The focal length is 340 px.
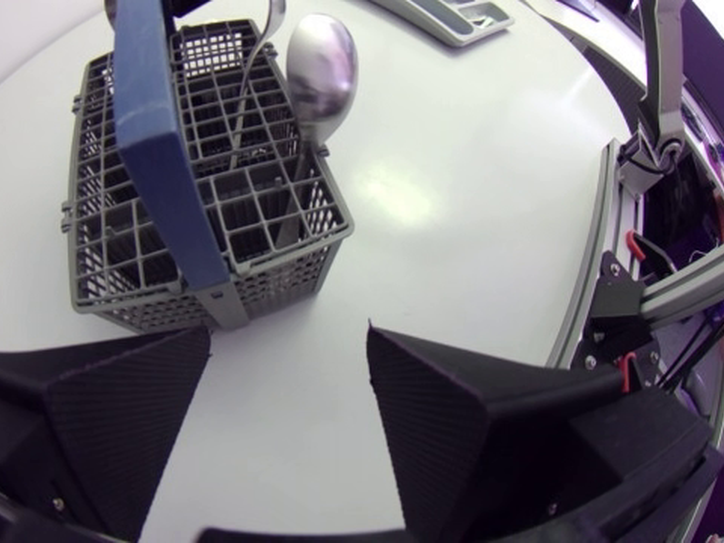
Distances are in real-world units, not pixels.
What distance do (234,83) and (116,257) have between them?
138 mm

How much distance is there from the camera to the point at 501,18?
0.54 m

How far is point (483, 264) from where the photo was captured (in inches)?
12.71

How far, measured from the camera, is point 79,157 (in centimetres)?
14.6

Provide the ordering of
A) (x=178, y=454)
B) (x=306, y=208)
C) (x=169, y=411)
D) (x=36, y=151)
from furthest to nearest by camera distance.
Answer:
(x=36, y=151) > (x=178, y=454) > (x=306, y=208) > (x=169, y=411)

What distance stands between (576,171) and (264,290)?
46.7 cm

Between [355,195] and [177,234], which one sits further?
[355,195]

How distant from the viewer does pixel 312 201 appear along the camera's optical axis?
0.19m

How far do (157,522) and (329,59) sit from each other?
1.109 ft

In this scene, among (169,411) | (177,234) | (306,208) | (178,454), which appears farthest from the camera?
(178,454)

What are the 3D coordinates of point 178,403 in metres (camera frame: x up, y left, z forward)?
(-0.038, 0.049, 0.080)

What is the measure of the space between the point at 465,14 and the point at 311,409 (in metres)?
0.68

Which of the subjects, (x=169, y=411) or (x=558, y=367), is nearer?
(x=169, y=411)

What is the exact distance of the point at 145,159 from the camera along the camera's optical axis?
0.07 meters

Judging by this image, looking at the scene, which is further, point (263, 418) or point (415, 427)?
point (263, 418)

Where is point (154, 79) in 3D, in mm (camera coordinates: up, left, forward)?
(50, 53, 67)

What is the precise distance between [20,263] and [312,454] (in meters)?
0.33

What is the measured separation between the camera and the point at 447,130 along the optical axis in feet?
1.24

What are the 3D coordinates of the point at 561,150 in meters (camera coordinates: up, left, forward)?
(0.171, -0.309, 0.429)

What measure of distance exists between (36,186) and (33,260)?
3.75 inches

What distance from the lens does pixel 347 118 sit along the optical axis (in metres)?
0.35

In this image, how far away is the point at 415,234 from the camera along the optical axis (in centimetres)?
31.7

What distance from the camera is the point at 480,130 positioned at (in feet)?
1.29
